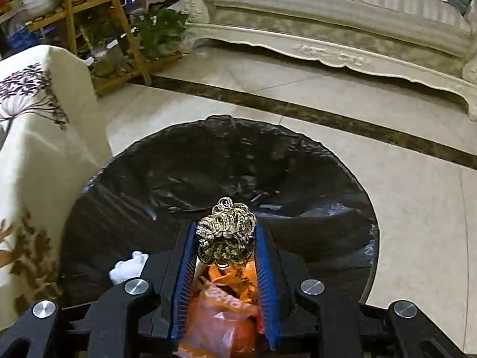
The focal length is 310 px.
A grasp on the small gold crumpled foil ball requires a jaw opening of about 2.2 centimeters.
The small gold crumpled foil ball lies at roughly 11.2 centimeters from the camera.
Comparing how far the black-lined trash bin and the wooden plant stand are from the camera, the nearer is the black-lined trash bin.
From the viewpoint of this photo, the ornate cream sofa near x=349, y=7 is 111.4 centimeters away.
